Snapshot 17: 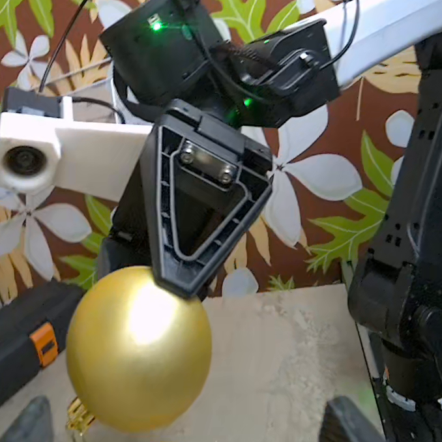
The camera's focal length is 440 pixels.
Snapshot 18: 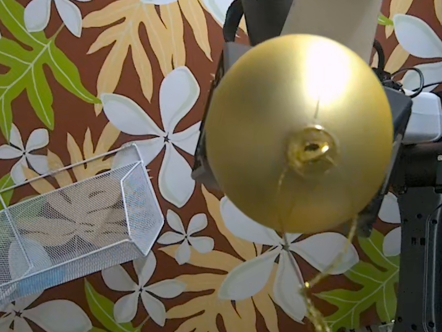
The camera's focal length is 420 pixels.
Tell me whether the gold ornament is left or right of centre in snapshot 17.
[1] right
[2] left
2
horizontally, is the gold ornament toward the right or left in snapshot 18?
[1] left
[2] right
2
